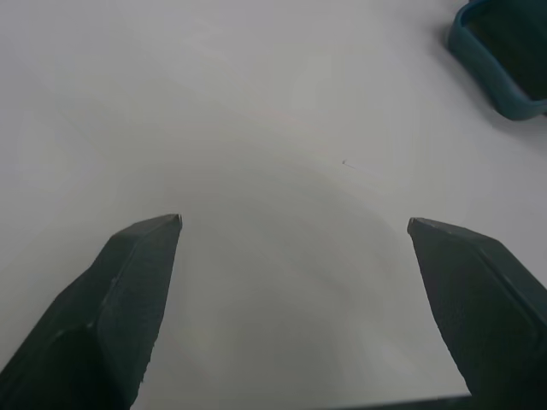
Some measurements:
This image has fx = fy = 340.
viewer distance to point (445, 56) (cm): 18
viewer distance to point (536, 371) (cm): 5
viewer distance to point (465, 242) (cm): 7
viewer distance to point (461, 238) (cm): 7
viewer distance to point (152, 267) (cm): 8
